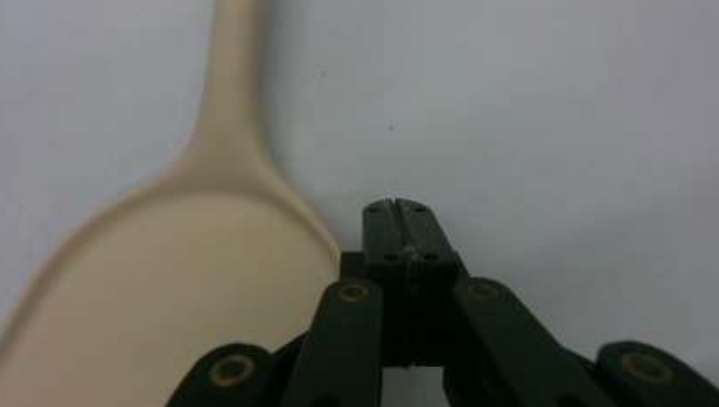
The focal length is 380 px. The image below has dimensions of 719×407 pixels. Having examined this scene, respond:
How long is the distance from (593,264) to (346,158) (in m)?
0.079

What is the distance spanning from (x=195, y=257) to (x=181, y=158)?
1.06 inches

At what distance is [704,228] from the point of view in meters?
0.109

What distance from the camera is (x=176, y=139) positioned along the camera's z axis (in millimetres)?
116

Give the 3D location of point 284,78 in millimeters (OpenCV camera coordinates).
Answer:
(-23, -39, 120)

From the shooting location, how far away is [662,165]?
11.2 cm

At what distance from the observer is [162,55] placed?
12.2 cm

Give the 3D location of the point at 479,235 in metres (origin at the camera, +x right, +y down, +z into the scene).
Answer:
(0.036, 0.010, 0.112)

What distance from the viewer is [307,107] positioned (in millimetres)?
119

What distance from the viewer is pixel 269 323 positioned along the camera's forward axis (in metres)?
0.101

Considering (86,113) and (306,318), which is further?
(86,113)

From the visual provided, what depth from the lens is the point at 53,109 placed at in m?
0.122

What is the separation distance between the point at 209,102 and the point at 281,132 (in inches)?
0.81

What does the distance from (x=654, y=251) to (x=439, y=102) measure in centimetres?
7.7

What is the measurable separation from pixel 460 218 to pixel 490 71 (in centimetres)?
4.7

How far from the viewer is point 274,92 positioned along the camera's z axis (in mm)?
115

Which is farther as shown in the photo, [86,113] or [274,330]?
[86,113]

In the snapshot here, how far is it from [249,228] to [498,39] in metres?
0.095

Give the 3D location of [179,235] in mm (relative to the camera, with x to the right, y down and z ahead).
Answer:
(-49, 9, 104)

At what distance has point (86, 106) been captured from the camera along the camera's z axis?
4.78 inches
